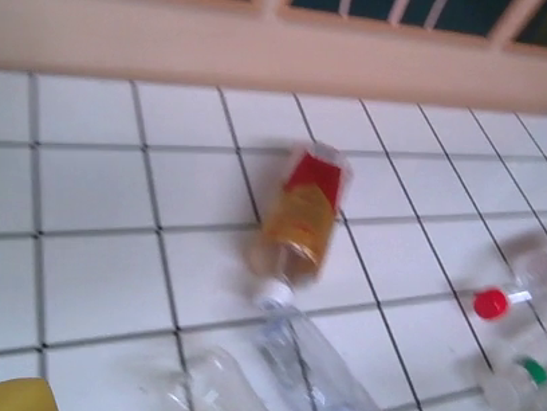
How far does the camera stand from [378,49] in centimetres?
66.7

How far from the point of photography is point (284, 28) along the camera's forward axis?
0.604 m

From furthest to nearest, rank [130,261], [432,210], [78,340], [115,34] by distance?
[432,210]
[115,34]
[130,261]
[78,340]

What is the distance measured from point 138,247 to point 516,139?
0.604 m

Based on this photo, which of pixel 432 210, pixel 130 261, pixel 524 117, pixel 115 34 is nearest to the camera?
pixel 130 261

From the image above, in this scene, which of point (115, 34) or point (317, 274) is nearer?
point (317, 274)

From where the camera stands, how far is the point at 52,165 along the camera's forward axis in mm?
499

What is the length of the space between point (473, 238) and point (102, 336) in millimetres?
430

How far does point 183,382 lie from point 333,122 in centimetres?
38.1

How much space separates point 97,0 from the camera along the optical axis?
0.521 meters

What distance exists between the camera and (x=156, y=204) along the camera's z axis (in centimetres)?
50.8

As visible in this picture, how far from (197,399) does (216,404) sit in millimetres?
15

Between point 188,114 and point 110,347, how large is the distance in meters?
0.278

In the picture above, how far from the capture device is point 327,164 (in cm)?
51.8

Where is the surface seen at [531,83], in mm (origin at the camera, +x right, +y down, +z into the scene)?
(410, -193, 815)

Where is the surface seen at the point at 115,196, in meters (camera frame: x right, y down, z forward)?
(-0.145, -0.008, 0.500)

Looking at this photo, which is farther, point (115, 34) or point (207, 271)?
point (115, 34)

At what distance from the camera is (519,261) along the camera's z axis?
584 mm

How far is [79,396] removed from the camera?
0.385 m

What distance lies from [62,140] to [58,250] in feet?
0.407

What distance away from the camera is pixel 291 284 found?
46.1 centimetres

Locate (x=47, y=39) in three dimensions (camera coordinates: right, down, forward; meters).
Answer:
(-0.222, -0.163, 0.539)

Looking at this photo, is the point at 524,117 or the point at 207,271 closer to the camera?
the point at 207,271
